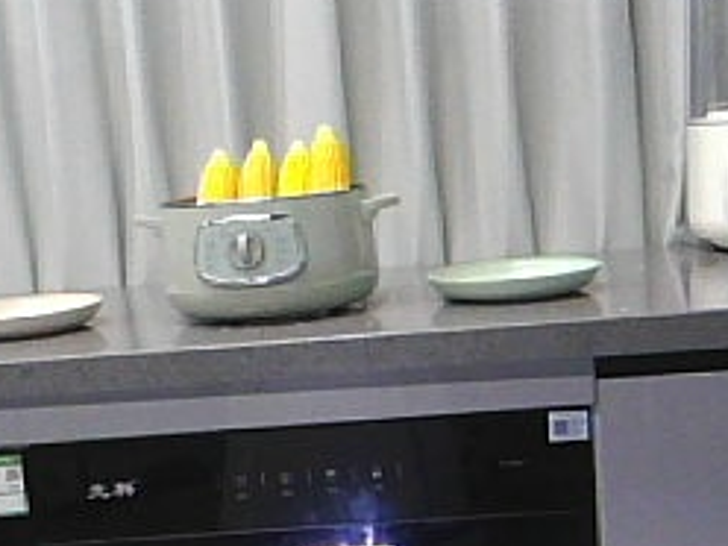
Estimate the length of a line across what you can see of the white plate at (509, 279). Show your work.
Real size ≈ 17.7 cm
Opposite edges: (436, 286), (597, 271)
Size in pixels = √((597 − 436)² + (286 − 271)²) = 162 px
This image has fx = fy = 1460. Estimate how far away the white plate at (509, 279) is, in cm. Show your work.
Depth = focal length × real size ÷ size in pixels = 1460 × 17.7 ÷ 162 = 159.5 cm
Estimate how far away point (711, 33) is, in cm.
193.8
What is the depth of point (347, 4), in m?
2.024
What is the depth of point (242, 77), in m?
2.036
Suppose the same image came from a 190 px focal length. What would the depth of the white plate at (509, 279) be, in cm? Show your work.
Depth = focal length × real size ÷ size in pixels = 190 × 17.7 ÷ 162 = 20.8 cm
